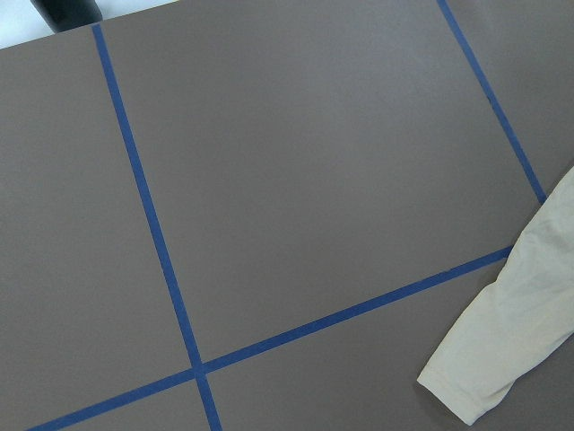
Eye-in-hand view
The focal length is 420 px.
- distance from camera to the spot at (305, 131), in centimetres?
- The depth is 45.7 centimetres.
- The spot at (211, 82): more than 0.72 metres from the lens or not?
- No.
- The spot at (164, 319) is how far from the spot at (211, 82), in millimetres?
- Best guess: 258 millimetres.
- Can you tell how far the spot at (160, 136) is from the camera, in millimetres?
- Close to 446 millimetres.
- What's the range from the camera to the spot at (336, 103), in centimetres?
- It's 46.7 centimetres away.
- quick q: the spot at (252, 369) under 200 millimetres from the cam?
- No.
